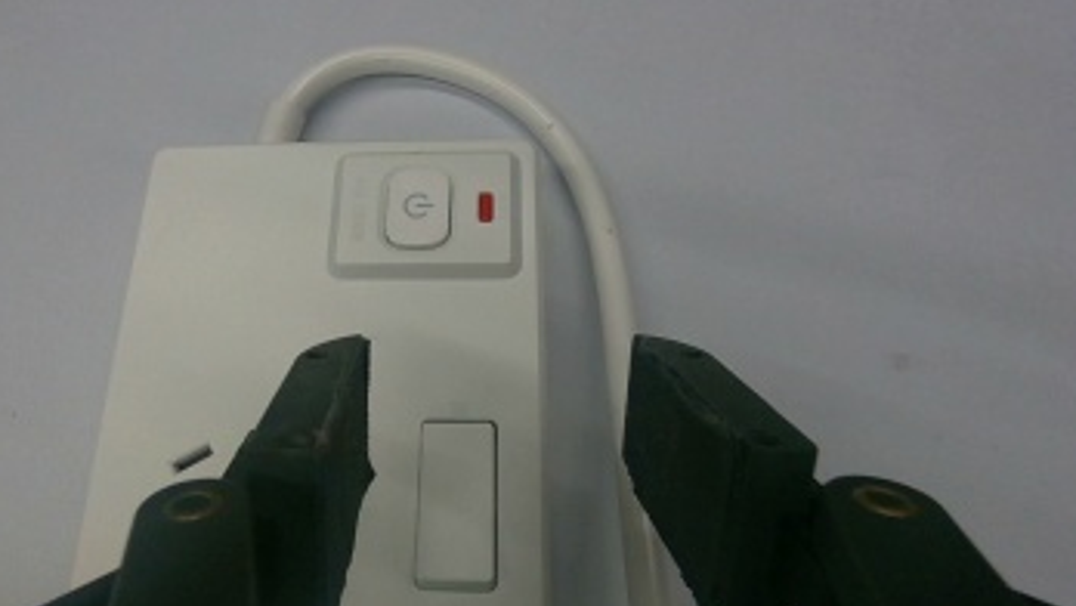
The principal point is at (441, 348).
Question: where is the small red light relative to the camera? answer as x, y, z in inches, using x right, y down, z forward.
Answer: (0.3, -1.2, 5.4)

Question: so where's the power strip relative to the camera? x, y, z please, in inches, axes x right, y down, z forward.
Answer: (-1.0, -0.9, 5.5)

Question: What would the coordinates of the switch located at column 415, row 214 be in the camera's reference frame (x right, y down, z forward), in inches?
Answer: (-0.2, -1.1, 5.4)

